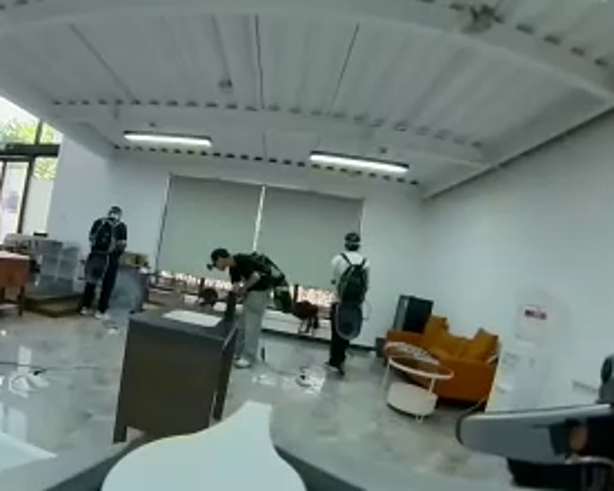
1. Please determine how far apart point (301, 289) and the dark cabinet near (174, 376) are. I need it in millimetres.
Straight line: 4339 millimetres.
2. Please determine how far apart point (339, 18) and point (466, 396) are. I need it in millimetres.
Straight line: 3513 millimetres.
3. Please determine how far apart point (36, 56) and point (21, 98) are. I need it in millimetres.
Straight line: 773 millimetres.
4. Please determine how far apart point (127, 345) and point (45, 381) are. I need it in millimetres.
Straight line: 1212 millimetres.
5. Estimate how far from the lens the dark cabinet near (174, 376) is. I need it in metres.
1.364 metres, roughly.
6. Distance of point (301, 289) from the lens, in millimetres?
Estimated at 5672 millimetres.
